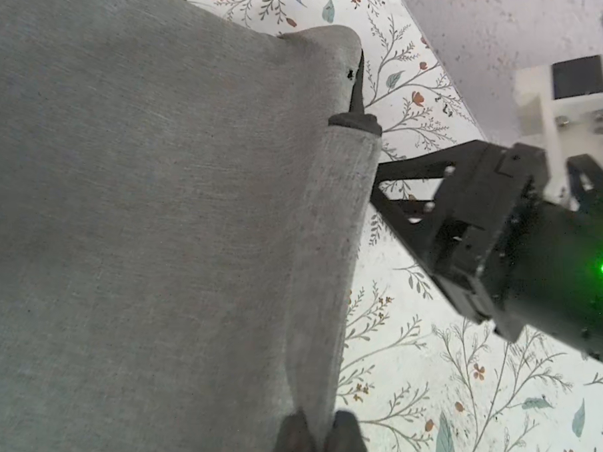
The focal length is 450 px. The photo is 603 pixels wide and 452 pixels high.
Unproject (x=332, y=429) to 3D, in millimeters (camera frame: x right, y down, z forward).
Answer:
(6, 35, 86)

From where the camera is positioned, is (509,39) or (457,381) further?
(509,39)

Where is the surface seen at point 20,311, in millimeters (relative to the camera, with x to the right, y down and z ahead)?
(-128, 36, 220)

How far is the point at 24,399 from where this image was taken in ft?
0.687

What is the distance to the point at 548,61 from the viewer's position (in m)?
0.426

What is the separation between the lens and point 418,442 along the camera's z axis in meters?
0.301

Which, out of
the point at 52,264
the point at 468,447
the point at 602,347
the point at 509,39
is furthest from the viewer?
the point at 509,39

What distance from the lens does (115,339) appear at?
0.230 metres

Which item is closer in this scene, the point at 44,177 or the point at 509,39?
the point at 44,177

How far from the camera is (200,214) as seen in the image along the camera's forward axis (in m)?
0.267

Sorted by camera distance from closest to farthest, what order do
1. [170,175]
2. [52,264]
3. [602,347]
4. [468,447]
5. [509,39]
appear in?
1. [602,347]
2. [52,264]
3. [170,175]
4. [468,447]
5. [509,39]

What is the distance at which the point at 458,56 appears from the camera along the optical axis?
0.502 meters

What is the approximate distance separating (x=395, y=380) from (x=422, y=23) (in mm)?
400

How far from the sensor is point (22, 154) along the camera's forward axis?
0.798ft

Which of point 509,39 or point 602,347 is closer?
point 602,347

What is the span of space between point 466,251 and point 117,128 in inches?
8.04

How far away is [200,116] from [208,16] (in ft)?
0.258

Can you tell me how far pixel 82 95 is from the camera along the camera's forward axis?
0.864 ft

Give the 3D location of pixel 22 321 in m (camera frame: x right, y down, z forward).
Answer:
(-0.127, 0.040, 0.219)

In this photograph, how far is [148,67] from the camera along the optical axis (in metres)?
0.287

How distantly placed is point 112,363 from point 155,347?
0.020 m

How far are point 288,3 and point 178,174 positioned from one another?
0.599 ft

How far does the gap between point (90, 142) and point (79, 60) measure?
0.168 feet
